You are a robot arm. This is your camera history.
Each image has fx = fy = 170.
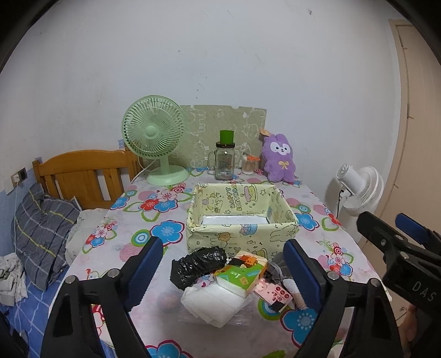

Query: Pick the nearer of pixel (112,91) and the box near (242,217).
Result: the box near (242,217)
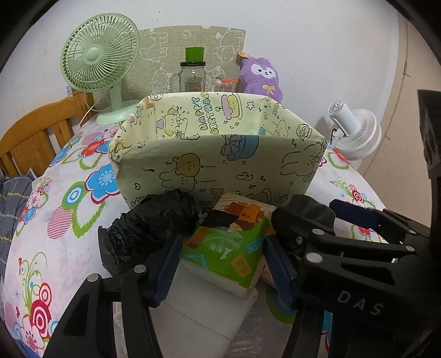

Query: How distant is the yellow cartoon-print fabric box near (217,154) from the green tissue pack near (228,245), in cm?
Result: 6.4 cm
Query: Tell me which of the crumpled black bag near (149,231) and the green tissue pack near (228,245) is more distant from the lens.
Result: the crumpled black bag
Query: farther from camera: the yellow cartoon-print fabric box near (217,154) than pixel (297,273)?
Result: yes
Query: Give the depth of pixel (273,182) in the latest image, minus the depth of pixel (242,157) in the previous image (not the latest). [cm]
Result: -54.9 cm
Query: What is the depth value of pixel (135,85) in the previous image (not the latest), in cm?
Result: 56.5 cm
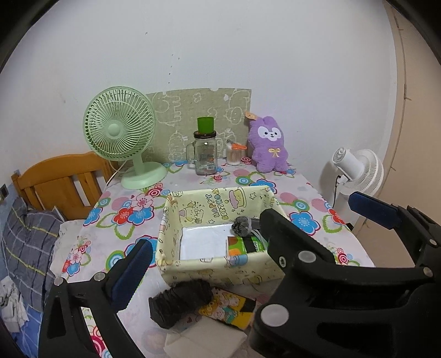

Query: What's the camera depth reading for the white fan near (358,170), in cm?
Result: 59.2 cm
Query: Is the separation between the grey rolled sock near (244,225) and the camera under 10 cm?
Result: no
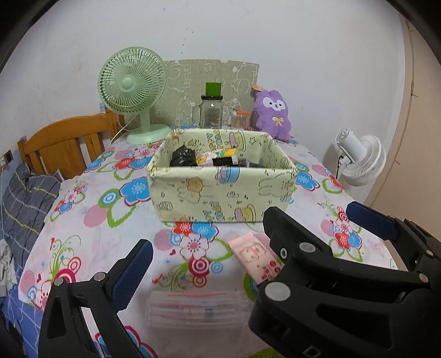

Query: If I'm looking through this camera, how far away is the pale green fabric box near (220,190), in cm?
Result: 21.3 cm
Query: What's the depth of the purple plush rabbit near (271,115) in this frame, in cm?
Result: 54.2 cm
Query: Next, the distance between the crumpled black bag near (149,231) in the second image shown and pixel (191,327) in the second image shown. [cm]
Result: 8.3 cm
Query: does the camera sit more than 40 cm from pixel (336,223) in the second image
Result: no
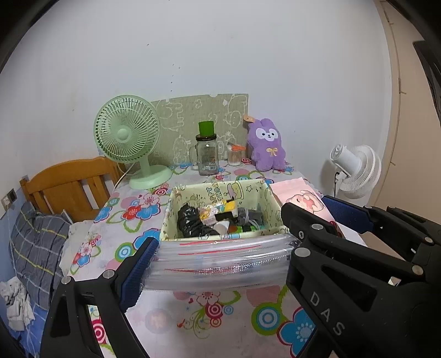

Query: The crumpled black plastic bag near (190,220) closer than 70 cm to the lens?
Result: yes
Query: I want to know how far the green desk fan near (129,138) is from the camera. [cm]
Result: 41.1 cm
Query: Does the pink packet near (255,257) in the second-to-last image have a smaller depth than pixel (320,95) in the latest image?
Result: yes
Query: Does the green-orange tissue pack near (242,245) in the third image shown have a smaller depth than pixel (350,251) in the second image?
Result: no
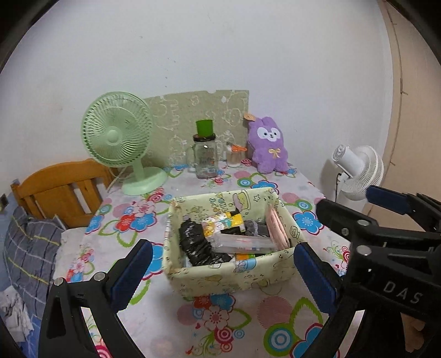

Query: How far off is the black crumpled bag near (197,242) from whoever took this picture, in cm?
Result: 25.6 cm
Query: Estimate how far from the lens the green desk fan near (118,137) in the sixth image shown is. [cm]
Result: 35.2 cm
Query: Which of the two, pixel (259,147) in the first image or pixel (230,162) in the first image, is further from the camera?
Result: pixel (259,147) in the first image
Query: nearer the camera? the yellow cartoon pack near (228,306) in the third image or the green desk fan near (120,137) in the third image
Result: the yellow cartoon pack
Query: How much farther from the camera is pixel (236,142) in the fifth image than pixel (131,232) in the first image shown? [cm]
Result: 33.1 cm
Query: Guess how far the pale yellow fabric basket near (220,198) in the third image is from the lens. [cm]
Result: 32.2 cm
